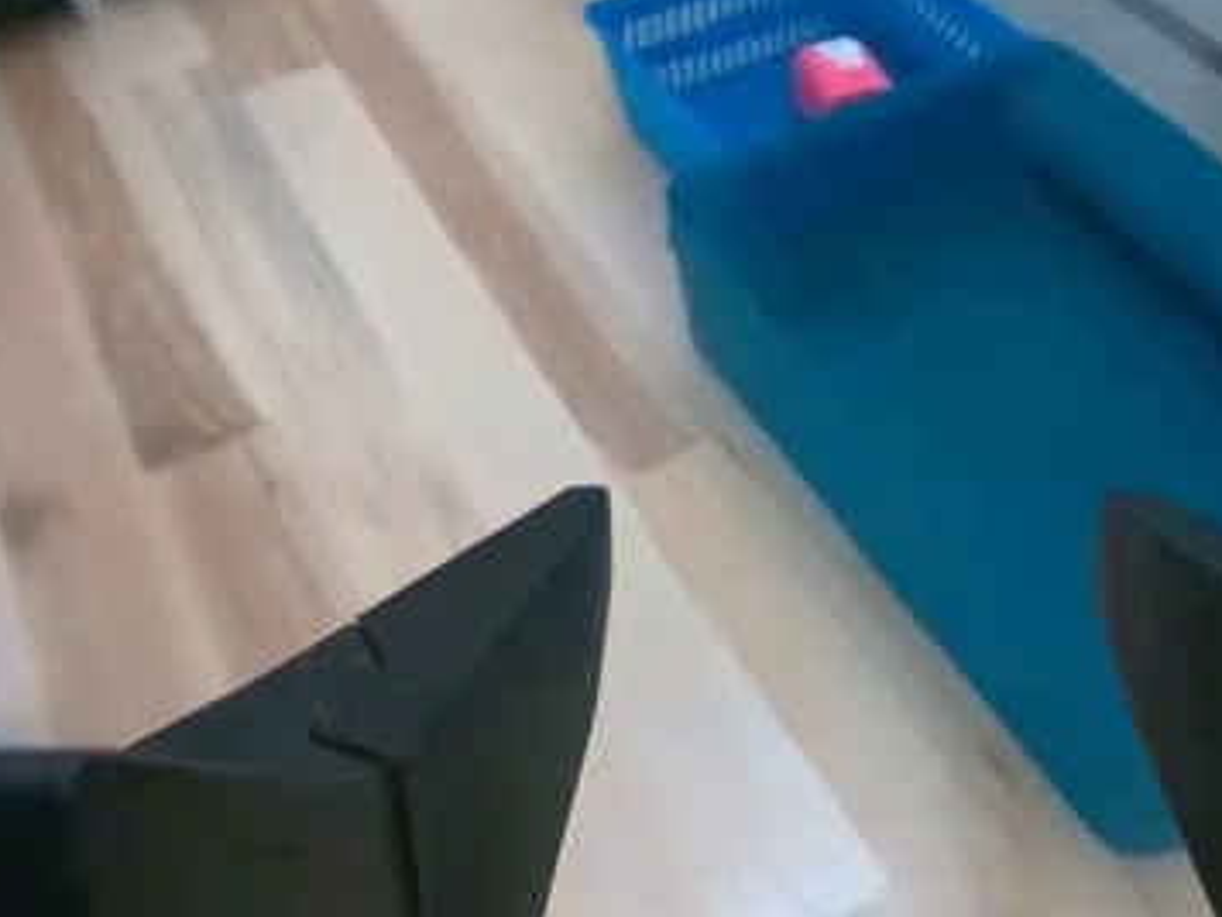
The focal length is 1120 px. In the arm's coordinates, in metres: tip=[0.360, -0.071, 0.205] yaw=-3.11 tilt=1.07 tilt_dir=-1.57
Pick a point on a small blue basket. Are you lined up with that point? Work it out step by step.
Small blue basket: pixel (705, 32)
Spot straight below the gripper: below the image
Error right in the image ≈ -0.020 m
Error up in the image ≈ 0.363 m
Image right, in the arm's axes = (cos(yaw), sin(yaw)) = (cos(-3.11), sin(-3.11)) = (-1.000, -0.032)
Image up, in the arm's axes = (-sin(yaw), cos(yaw)) = (0.032, -1.000)
Move = error right × image right + error up × image up = -0.020 × (-1.000, -0.032) + 0.363 × (0.032, -1.000) = (0.032, -0.362) m
Goal = tip + move = (0.360, -0.071) + (0.032, -0.362) = (0.392, -0.433) m
Distance to move = √(0.032² + (-0.362)²) = 0.363 m
Lined up (within 0.02 m)? 0.363 ≥ 0.02, so no
